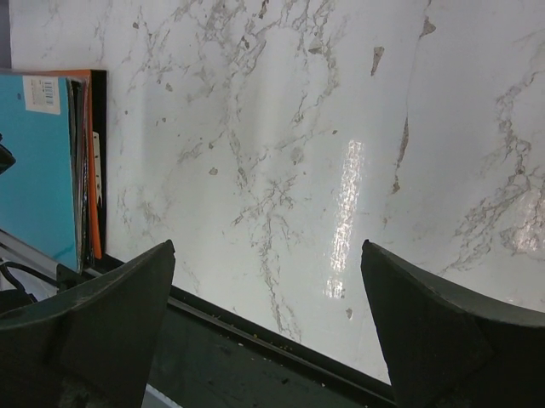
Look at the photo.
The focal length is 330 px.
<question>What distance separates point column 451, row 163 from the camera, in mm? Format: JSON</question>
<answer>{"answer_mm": 223}</answer>
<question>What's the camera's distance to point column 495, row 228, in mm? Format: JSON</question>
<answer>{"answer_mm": 215}</answer>
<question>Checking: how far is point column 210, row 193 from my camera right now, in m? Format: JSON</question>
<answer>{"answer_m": 0.334}</answer>
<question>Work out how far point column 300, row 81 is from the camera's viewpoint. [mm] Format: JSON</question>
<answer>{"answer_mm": 272}</answer>
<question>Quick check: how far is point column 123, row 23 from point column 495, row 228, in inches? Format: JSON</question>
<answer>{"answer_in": 16.2}</answer>
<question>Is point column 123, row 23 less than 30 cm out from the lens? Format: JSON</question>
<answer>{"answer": false}</answer>
